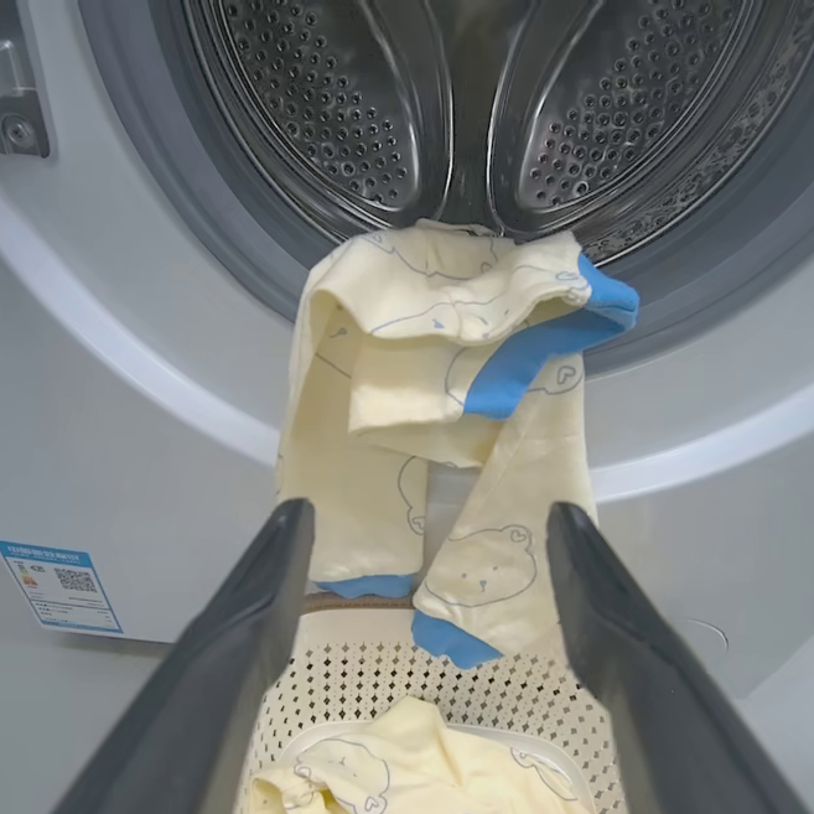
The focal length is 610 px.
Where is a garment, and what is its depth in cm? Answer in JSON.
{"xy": [454, 314], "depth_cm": 27.4}
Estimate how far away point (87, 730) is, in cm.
45.5
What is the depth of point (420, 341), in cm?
27.9
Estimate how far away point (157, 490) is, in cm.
36.2
